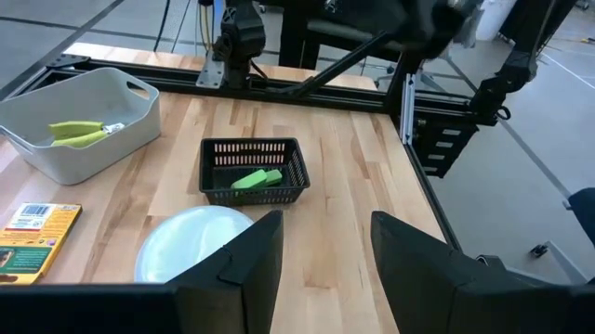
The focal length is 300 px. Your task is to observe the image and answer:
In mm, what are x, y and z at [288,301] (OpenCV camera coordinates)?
(-14, 160, 365)

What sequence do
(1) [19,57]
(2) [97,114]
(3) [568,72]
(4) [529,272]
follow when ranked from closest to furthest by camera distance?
(2) [97,114] < (4) [529,272] < (1) [19,57] < (3) [568,72]

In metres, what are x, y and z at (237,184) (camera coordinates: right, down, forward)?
(-0.096, 0.022, 0.462)

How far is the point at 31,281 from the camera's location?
32.7 centimetres

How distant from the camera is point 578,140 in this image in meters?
2.369

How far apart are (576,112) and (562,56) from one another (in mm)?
1635

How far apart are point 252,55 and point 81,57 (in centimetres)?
37.9

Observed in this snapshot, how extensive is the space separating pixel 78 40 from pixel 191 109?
8.349 ft

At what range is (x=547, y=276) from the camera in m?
1.397

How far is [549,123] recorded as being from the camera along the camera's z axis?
2.501 metres

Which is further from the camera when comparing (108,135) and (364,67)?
(364,67)

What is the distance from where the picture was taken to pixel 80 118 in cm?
52.6

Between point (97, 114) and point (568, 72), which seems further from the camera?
point (568, 72)

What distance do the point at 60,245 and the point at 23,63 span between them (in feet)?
8.091

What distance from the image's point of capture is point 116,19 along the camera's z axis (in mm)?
2768

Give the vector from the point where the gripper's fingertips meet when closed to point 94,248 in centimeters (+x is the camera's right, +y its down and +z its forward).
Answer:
(-26.9, 8.0, 26.5)

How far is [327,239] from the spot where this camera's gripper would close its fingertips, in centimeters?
34.0

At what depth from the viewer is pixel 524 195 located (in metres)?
1.806

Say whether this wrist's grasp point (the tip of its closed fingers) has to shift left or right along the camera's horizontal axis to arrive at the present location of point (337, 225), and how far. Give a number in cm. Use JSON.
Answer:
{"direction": "right", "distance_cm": 4.6}

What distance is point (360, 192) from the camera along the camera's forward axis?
515 mm

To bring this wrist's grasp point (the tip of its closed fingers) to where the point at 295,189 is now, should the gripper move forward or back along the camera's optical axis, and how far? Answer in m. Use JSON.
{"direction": "forward", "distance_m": 0.331}

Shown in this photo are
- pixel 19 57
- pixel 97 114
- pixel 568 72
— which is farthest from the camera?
pixel 568 72

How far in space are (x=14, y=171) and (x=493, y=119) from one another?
94.5cm

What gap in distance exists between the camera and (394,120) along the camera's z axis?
699mm

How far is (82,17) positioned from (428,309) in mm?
3589

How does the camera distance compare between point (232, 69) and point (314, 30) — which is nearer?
point (232, 69)

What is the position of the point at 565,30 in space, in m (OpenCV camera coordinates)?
(3.905, -2.057, 4.385)
